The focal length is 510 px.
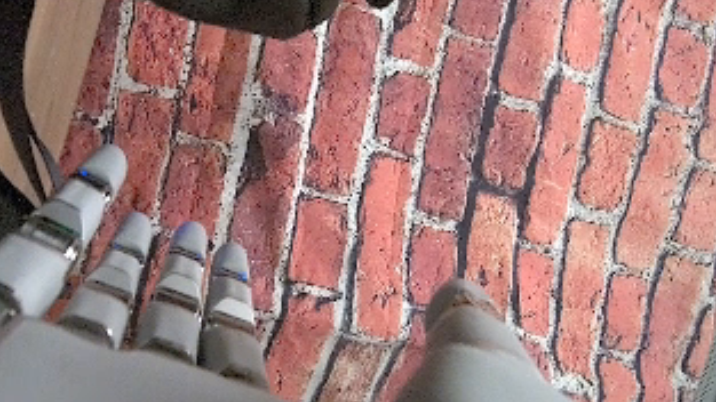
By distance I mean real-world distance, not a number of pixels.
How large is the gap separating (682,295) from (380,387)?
40.9 centimetres

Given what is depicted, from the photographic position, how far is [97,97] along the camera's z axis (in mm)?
468

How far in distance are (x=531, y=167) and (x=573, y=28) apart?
0.15m

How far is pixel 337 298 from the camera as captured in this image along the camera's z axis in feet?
1.74

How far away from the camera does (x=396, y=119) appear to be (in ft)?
1.93

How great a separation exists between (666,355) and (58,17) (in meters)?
0.77

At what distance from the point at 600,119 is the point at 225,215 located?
459mm

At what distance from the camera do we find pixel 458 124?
621mm

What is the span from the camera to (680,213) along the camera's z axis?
73.1 cm

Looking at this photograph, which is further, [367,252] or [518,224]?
[518,224]

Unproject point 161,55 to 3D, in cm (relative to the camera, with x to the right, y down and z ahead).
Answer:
(-20.0, -13.7, 49.1)

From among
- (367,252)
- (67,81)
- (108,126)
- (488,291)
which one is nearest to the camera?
(67,81)

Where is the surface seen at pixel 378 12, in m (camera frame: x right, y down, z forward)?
(0.015, -0.189, 0.587)

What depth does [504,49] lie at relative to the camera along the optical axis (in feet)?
2.11

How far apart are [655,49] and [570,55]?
0.11 m

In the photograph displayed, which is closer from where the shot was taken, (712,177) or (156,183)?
(156,183)

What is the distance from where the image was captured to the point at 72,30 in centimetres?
37.8

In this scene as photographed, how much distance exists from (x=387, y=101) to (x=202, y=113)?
204 mm

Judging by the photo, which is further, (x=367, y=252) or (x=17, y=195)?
(x=367, y=252)

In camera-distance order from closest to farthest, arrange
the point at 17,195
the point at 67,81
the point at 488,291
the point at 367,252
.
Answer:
the point at 17,195 < the point at 67,81 < the point at 367,252 < the point at 488,291

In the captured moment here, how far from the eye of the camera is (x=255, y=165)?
51.2cm

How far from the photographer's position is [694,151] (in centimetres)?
73.4

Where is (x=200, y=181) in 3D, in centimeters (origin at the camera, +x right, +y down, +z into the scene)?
(-16.1, -1.8, 49.4)
